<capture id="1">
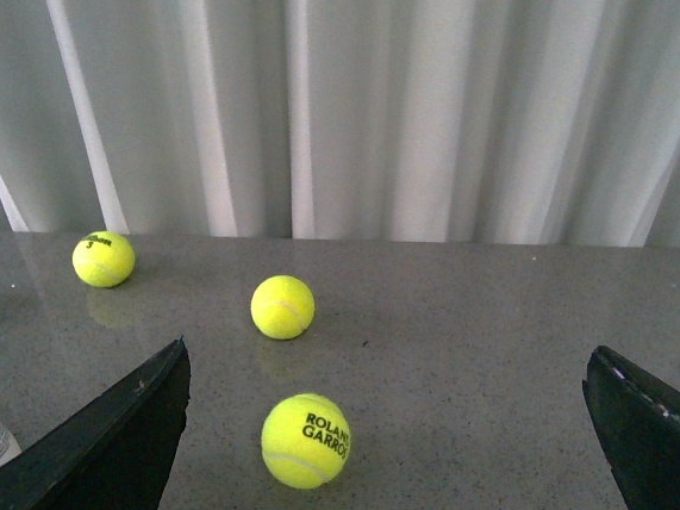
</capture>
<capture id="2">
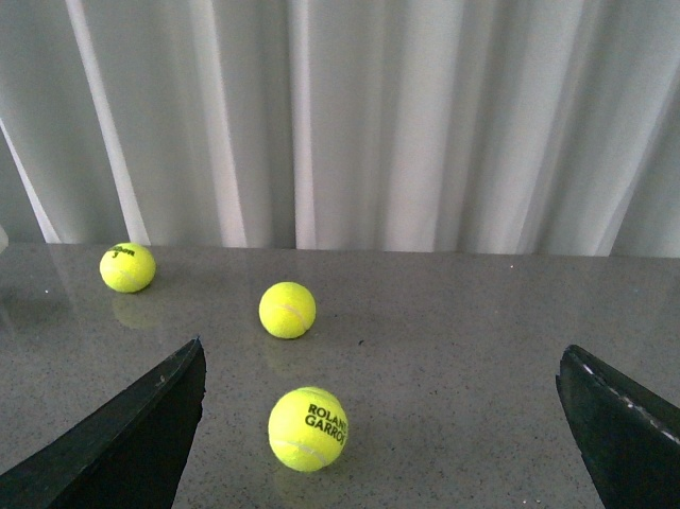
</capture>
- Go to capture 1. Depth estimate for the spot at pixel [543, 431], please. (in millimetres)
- It's 420 mm away.
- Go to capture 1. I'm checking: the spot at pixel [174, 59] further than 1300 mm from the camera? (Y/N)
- N.
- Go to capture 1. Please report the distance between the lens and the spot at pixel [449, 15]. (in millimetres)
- Depth: 551 mm.
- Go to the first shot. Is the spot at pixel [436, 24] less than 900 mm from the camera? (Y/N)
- Y.
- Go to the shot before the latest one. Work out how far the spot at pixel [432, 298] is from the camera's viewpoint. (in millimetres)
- 590 mm.
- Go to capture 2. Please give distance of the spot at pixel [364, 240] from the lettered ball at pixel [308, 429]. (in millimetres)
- My estimate is 454 mm.
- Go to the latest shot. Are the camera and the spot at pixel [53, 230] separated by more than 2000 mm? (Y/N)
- N.
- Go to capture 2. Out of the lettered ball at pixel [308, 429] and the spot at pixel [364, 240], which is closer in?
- It's the lettered ball at pixel [308, 429].
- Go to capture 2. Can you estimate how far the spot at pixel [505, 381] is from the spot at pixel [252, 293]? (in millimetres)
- Estimated: 346 mm.
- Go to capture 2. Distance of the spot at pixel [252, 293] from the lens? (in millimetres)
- Somewhere near 599 mm.
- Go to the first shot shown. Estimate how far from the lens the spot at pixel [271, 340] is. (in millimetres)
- Somewhere near 517 mm.
